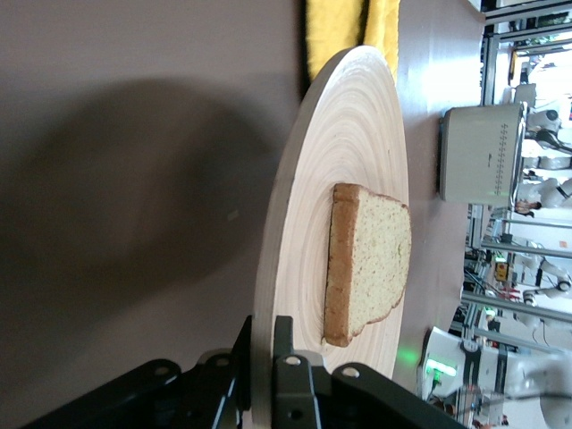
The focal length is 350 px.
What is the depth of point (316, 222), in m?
0.218
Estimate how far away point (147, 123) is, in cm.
21.9
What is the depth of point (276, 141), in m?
0.332
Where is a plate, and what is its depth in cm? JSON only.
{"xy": [331, 135], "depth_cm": 21.2}
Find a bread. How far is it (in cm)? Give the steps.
Pixel: (375, 259)
Edges: (363, 329), (373, 191)
Size in the image = √((373 − 363)² + (329 − 191)²) = 138 px
Actual size ≈ 10.1 cm
Distance = focal length × actual size / size in the image = 350 × 10.1 / 138 = 25.6 cm
